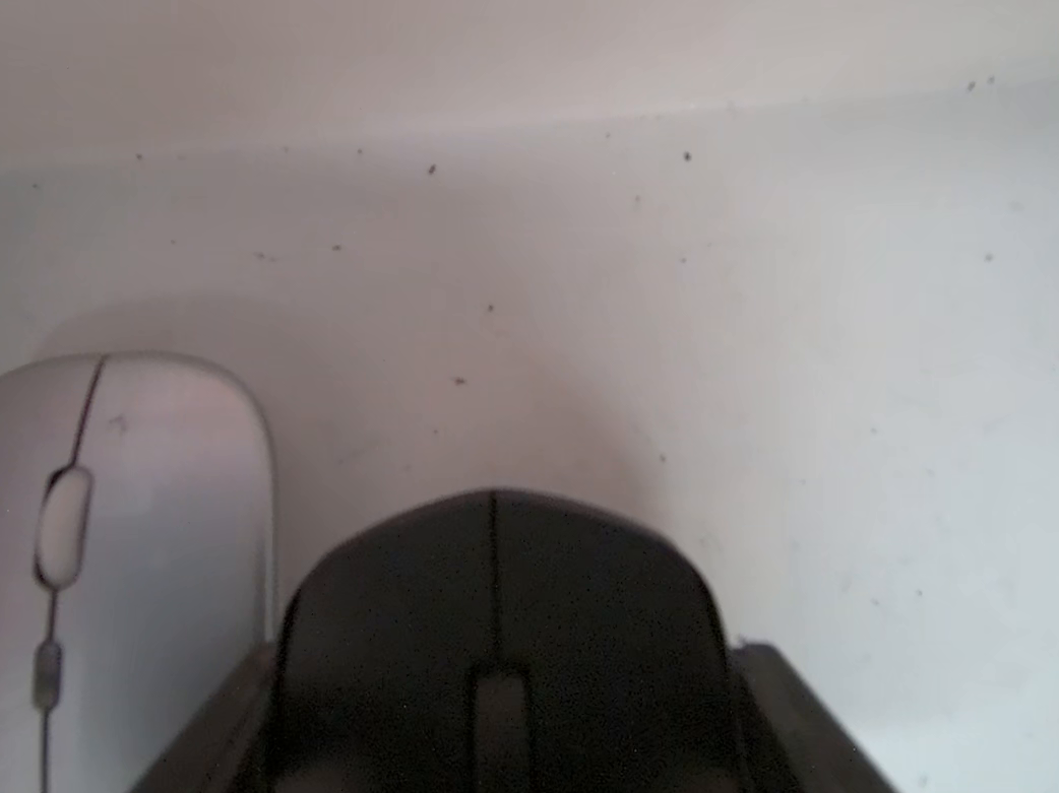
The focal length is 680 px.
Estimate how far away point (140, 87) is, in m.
0.107
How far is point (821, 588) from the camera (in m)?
0.119
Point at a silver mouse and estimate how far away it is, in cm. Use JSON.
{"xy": [85, 568], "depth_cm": 9.7}
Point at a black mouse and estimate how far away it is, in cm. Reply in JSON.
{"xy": [506, 741], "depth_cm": 7.4}
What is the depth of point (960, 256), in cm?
12.3
